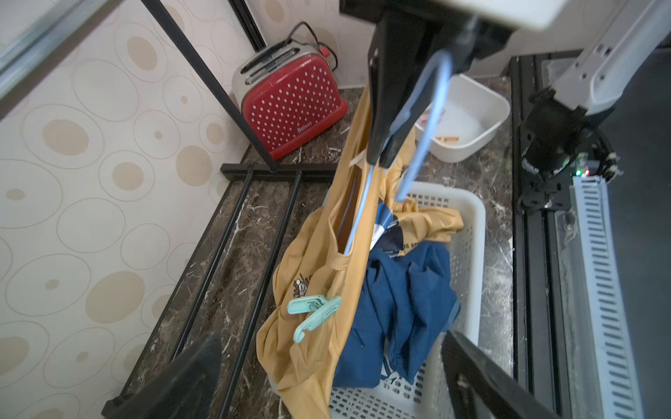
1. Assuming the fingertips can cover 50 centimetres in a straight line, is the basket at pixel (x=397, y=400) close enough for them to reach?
Yes.
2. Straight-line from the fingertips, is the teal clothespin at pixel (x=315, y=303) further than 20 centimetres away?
No.
